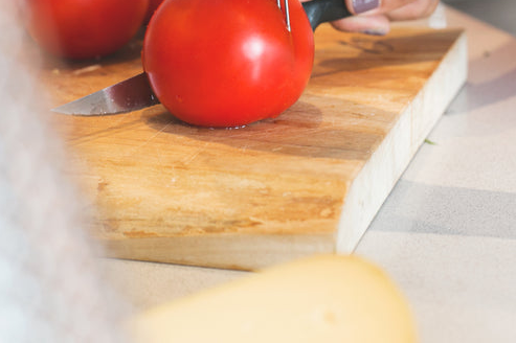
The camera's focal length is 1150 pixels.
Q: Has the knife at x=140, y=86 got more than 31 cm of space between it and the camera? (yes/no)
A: Yes.
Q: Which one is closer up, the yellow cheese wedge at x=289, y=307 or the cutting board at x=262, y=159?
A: The yellow cheese wedge.
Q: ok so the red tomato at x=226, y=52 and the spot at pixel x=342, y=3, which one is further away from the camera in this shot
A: The spot at pixel x=342, y=3.
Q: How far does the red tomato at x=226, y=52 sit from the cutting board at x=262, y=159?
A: 5.7 cm.
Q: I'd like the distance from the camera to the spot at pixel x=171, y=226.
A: 51.4 cm.
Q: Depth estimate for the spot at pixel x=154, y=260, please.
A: 51.9 cm.
